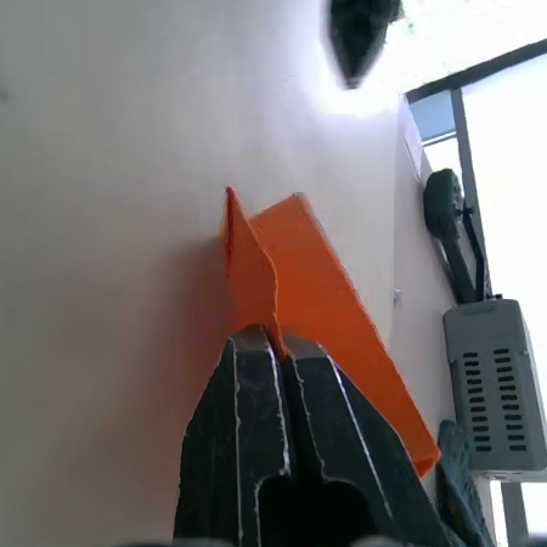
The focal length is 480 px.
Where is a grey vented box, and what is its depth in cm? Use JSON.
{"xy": [498, 385], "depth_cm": 48.6}
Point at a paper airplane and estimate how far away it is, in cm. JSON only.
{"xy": [336, 300], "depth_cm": 14.4}
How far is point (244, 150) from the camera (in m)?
0.231
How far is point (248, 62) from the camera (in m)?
0.254
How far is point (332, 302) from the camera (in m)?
0.144
